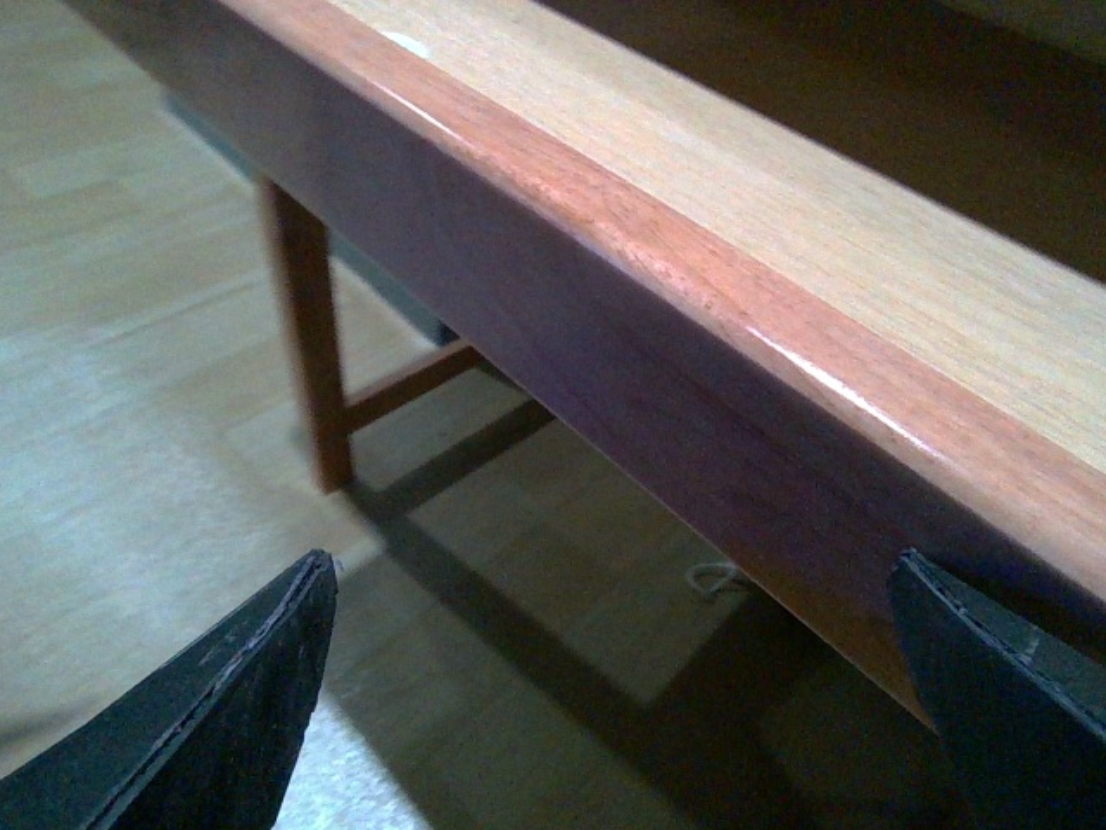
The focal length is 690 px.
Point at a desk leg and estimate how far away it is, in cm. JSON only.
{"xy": [298, 234], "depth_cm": 61.4}
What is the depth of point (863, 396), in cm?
9.7
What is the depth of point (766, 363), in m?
0.102
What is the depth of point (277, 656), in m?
0.081
